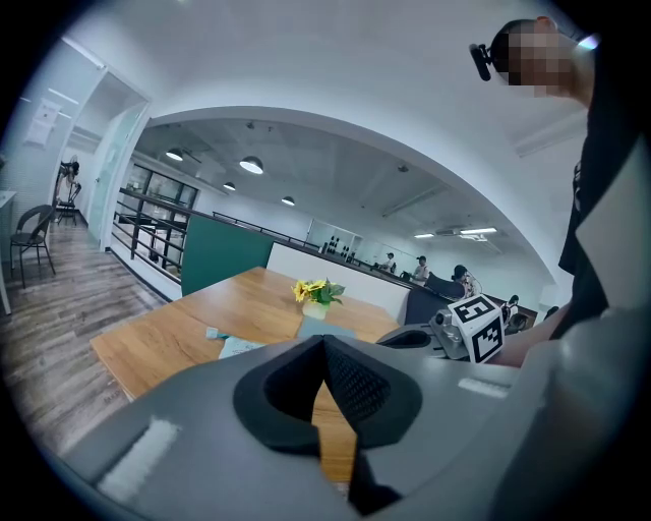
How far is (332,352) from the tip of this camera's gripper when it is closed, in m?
0.019

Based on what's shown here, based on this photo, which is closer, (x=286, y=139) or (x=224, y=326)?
(x=224, y=326)

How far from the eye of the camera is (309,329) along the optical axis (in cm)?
52.2

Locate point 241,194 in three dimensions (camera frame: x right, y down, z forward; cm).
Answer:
(-296.4, -228.4, 481.0)

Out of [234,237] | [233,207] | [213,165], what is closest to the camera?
[234,237]

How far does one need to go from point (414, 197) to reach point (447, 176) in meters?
2.604

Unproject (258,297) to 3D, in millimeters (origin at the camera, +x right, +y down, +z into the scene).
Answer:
(-292, 169, 634)

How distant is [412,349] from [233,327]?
0.455 meters

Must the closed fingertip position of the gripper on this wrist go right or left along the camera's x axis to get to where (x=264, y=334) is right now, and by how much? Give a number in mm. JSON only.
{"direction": "left", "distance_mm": 191}

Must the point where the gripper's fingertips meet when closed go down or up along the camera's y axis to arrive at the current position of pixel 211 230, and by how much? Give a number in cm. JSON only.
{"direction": "up", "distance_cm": 26.4}

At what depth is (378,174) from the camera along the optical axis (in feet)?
10.494

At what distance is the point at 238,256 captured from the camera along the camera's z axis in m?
1.049

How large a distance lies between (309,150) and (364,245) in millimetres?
3168

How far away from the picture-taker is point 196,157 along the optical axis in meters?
3.281

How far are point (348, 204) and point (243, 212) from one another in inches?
142.58

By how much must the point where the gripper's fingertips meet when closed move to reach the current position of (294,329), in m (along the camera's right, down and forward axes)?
(-0.116, 0.192, 0.394)

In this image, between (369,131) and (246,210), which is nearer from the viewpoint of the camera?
(369,131)

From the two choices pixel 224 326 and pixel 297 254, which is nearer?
pixel 224 326

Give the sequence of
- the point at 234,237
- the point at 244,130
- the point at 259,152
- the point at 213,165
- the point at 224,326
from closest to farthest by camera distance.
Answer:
1. the point at 224,326
2. the point at 234,237
3. the point at 244,130
4. the point at 259,152
5. the point at 213,165

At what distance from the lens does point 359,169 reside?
326.2cm

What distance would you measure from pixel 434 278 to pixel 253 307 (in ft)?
4.018

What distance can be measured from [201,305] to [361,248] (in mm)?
4738

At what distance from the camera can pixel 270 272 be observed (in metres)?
1.035

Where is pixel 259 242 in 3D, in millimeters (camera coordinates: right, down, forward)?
(-483, -123, 1078)

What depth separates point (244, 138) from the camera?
288.5 centimetres

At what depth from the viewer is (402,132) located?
3.497 ft

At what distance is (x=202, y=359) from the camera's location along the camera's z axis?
0.247 m
